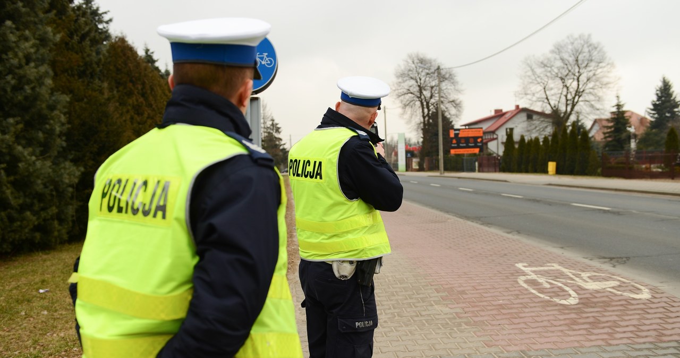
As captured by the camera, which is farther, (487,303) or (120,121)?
(120,121)

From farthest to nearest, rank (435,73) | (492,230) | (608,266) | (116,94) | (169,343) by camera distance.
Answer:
(435,73) > (116,94) > (492,230) > (608,266) > (169,343)

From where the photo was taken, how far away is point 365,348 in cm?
255

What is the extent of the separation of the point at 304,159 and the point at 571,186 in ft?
78.0

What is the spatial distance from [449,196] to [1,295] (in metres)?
16.5

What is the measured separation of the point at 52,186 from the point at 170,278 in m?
9.06

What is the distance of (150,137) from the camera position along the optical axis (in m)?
1.45

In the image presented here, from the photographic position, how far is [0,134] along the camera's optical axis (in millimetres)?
7574

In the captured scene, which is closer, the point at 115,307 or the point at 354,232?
the point at 115,307

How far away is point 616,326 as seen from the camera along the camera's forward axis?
4441 millimetres

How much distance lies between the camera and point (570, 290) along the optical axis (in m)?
5.68

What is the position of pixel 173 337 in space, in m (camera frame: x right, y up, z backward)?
(-0.43, -0.41, -1.28)

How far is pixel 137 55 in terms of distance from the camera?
15.2m

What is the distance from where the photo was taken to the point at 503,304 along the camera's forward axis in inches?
206

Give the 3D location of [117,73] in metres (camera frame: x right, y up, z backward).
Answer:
(-6.61, 3.13, -14.59)

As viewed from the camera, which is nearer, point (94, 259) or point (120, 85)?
point (94, 259)

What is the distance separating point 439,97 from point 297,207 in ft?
143

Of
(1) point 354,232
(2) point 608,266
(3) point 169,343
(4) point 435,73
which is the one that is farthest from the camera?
(4) point 435,73

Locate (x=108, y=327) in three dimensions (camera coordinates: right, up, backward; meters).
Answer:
(-0.62, -0.40, -1.32)

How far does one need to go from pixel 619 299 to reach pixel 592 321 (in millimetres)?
922

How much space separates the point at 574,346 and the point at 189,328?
3.71m

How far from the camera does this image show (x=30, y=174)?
814cm

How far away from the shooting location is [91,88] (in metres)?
11.1
